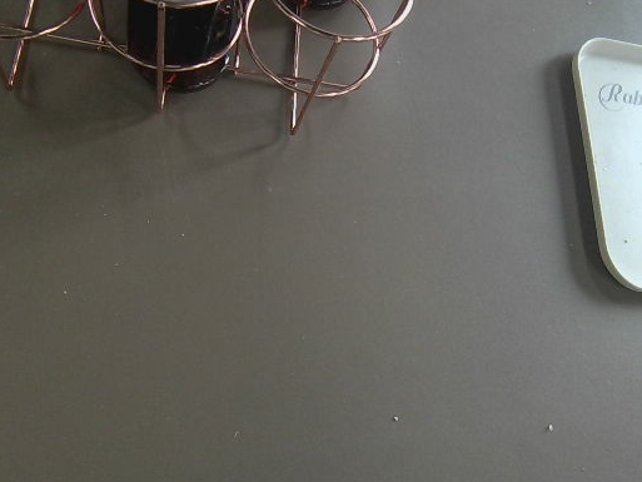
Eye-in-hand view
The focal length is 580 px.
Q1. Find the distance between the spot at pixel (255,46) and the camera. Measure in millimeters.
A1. 415 millimeters.

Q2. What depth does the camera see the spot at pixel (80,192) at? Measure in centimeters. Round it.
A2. 36 centimeters.

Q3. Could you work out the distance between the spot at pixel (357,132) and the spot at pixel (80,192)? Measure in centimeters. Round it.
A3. 19 centimeters.

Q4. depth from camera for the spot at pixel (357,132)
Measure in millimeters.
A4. 418 millimeters.

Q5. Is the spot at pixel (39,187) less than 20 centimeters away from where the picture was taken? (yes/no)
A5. No.

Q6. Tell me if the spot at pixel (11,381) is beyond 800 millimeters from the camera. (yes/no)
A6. No.

